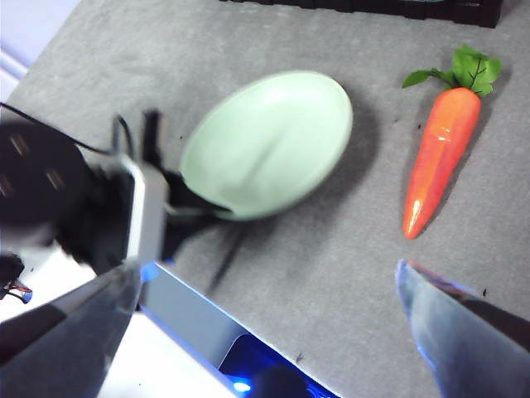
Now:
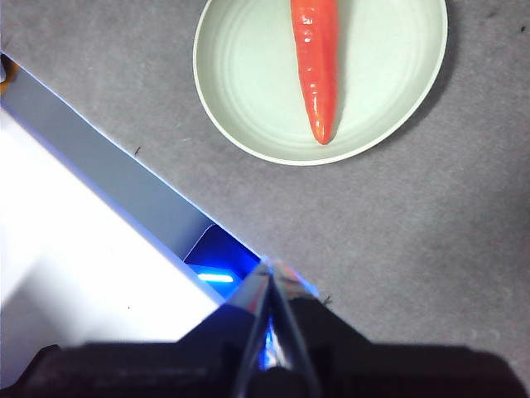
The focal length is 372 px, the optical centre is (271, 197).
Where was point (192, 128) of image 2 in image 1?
hidden
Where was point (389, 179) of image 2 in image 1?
[338, 247]
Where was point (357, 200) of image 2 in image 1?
[316, 267]
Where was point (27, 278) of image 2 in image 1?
hidden
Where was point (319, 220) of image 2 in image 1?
[288, 287]
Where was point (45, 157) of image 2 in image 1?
[85, 265]
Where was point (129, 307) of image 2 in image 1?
[140, 384]
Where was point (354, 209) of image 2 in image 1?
[314, 275]
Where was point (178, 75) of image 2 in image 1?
hidden
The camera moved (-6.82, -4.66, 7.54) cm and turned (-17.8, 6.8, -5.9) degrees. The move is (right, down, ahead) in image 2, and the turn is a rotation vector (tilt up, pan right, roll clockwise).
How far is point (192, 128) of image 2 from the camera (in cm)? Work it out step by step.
Match in image 1: hidden, so can't triangulate
Depth by eye ≈ 33.6 cm
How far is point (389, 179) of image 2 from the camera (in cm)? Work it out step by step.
Match in image 1: (338, 247)
Lens distortion: small
Corrected for the turn = (338, 247) rotated by (17.8, -6.8, 5.9) degrees = (294, 135)
Shift in x = 294 - 389 = -95 px
Pixels from centre = 294 - 271 = 23 px
Depth = (focal length * move right - pixels from centre * move ahead) / shift = (372 * (-6.82) - 23 * 7.54) / (-95) = (-2537.04 - 173.42) / (-95) = -2710.46 / (-95) = 28.5 cm
